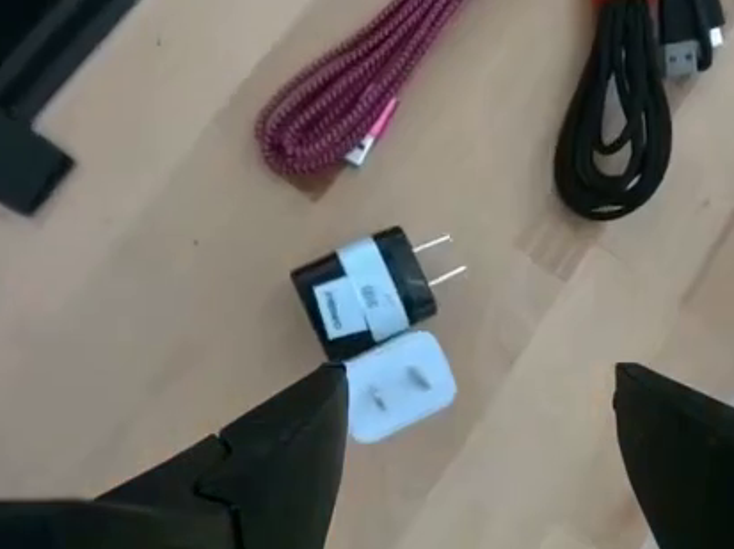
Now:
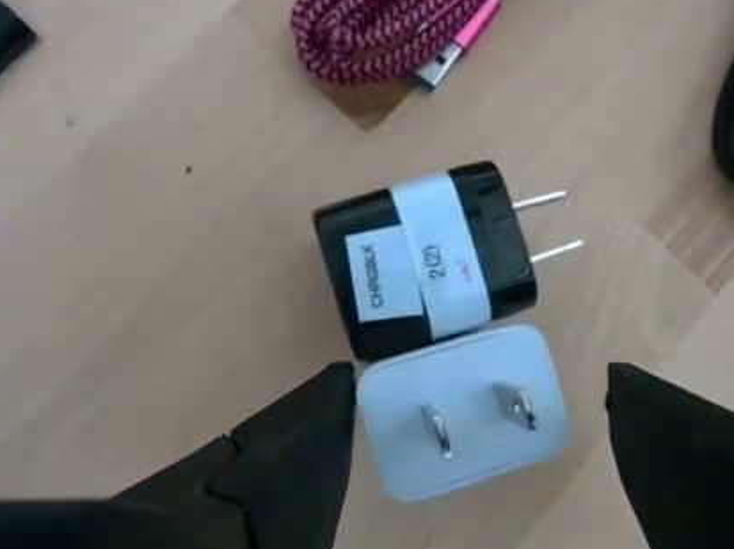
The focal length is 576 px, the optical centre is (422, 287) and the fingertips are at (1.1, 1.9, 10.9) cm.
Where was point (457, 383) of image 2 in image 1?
[388, 369]
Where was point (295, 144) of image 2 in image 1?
[266, 216]
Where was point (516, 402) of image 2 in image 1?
[418, 375]
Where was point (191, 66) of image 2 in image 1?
[187, 168]
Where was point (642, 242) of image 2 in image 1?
[511, 256]
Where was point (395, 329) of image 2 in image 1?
[351, 340]
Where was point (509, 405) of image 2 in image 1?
[416, 378]
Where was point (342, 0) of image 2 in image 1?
[288, 119]
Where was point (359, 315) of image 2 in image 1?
[328, 335]
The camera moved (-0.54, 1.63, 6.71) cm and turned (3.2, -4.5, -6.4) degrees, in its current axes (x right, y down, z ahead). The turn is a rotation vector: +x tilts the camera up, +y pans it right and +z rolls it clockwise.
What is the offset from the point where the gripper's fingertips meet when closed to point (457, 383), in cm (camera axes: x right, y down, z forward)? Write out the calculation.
Match in image 1: (388, 369)
Lens distortion: small
Corrected for the turn = (388, 369) rotated by (-3.2, 4.5, 6.4) degrees = (422, 400)
Shift in x = 422 - 457 = -35 px
Pixels from centre = 422 - 422 = 0 px
Depth = (focal length * move right - pixels from centre * move ahead) / shift = (576 * (-0.54) - 0 * 6.71) / (-35) = (-311.04 - 0) / (-35) = -311.04 / (-35) = 8.9 cm
Right of the camera = (x - centre x) * depth / focal length = (457 - 422) * 8.9 / 576 = 0.5 cm
Down from the camera = (y - centre y) * depth / focal length = (383 - 287) * 8.9 / 576 = 1.5 cm
From the fingertips = (right, down, depth) - fingertips = (0.5, 1.5, 8.9) - (1.1, 1.9, 10.9) = (-0.6, -0.4, -2.0) cm
Between the fingers? maybe
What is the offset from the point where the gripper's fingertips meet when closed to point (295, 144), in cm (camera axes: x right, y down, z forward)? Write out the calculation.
Match in image 1: (266, 216)
Lens distortion: small
Corrected for the turn = (266, 216) rotated by (-3.2, 4.5, 6.4) degrees = (321, 235)
Shift in y = 235 - 144 = 91 px
Pixels from centre = 235 - 287 = -52 px
Depth = (focal length * move down - pixels from centre * move ahead) / shift = (576 * 1.63 - (-52) * 6.71) / 91 = (938.88 - (-348.92)) / 91 = 1287.8 / 91 = 14.2 cm
Right of the camera = (x - centre x) * depth / focal length = (295 - 422) * 14.2 / 576 = -3.1 cm
Down from the camera = (y - centre y) * depth / focal length = (144 - 287) * 14.2 / 576 = -3.5 cm
From the fingertips = (right, down, depth) - fingertips = (-3.1, -3.5, 14.2) - (1.1, 1.9, 10.9) = (-4.2, -5.4, 3.3) cm
Between the fingers? no
